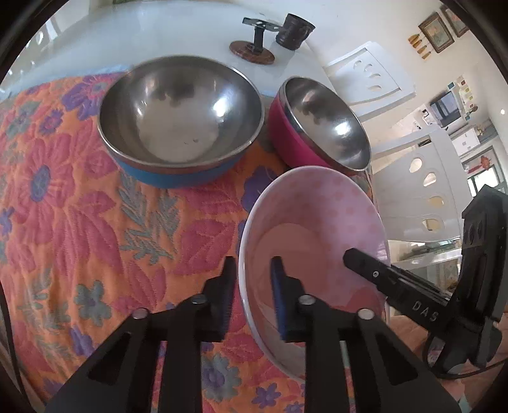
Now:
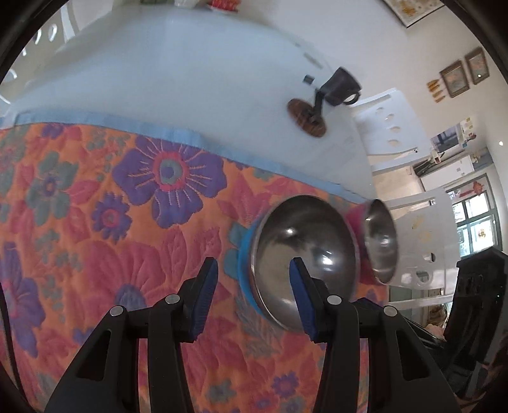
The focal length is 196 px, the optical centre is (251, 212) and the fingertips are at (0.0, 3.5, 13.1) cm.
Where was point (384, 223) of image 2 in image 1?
[334, 107]
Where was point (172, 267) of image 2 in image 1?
[76, 146]
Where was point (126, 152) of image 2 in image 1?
[74, 86]
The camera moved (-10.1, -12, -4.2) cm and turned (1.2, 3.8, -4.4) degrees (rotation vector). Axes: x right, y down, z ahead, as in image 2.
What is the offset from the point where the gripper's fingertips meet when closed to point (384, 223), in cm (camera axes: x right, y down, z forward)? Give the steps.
Same point in image 1: (334, 107)
Lens distortion: too large to triangulate
Depth by eye ≈ 24.1 cm
Right of the camera ≈ 19.8 cm
Down from the camera ≈ 1.6 cm
From the fingertips = (right, down, depth) - fingertips = (19.8, 1.6, 24.1) - (0.0, 3.5, 13.1) = (19.8, -1.9, 11.0) cm
Would closing now pinch that exact spot? no
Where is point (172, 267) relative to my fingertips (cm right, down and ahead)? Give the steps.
Same point in image 1: (76, 146)
Lens distortion: too large to triangulate
Depth by eye ≈ 15.3 cm
Right of the camera ≈ -6.8 cm
Down from the camera ≈ 4.8 cm
From the fingertips = (right, down, depth) - fingertips = (-6.8, 4.8, 15.3) - (0.0, 3.5, 13.1) = (-6.8, 1.3, 2.2) cm
Would closing now pinch that exact spot? no
